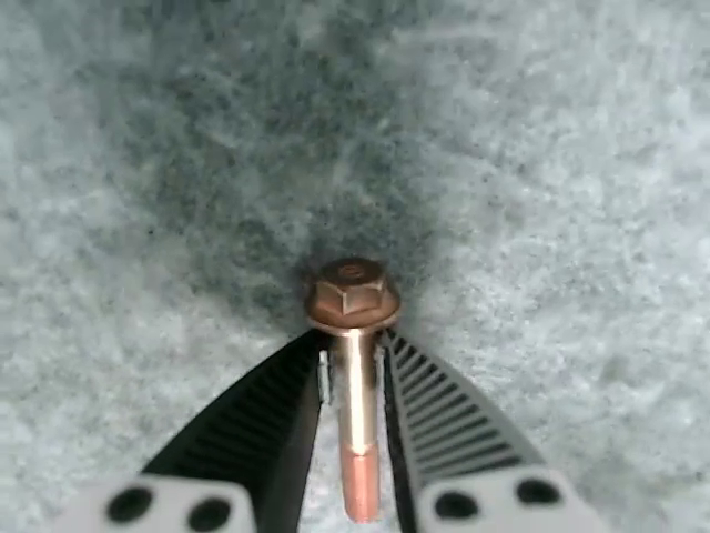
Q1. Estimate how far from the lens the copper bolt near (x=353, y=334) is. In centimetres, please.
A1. 11.4 centimetres

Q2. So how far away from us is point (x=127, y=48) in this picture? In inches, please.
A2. 3.9 inches

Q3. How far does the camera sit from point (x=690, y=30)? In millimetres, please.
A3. 103 millimetres

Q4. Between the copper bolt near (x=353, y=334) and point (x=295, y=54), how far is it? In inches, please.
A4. 2.4 inches

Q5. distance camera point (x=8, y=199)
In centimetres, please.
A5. 10.7 centimetres

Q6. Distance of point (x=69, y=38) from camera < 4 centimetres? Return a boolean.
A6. False

